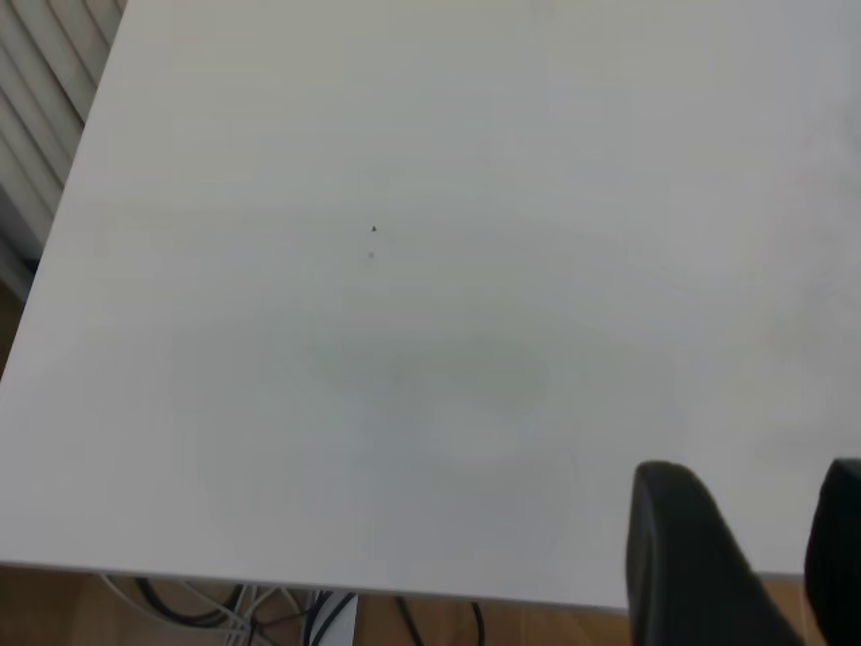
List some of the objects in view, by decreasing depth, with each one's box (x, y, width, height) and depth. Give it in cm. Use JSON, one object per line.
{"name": "black cable", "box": [135, 577, 107, 52], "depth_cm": 101.7}
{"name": "white radiator", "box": [0, 0, 126, 297], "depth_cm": 94.0}

